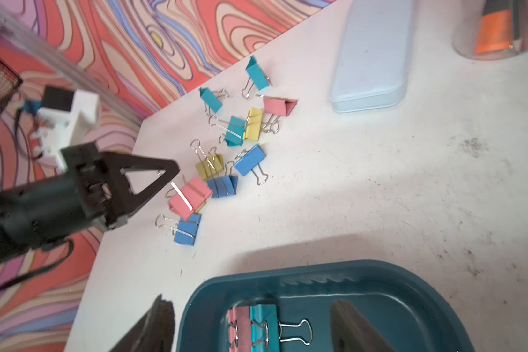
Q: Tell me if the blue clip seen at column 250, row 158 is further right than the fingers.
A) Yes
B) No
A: B
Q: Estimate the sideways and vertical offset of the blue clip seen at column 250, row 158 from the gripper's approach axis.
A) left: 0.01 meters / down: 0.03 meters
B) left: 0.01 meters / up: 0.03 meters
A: A
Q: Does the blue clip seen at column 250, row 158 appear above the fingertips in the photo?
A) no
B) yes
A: B
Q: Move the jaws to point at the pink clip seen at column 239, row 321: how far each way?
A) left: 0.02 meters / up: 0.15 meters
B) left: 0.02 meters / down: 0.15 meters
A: B
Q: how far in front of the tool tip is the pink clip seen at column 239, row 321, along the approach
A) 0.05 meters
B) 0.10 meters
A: B
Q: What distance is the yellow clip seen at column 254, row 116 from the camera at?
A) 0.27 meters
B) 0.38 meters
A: B
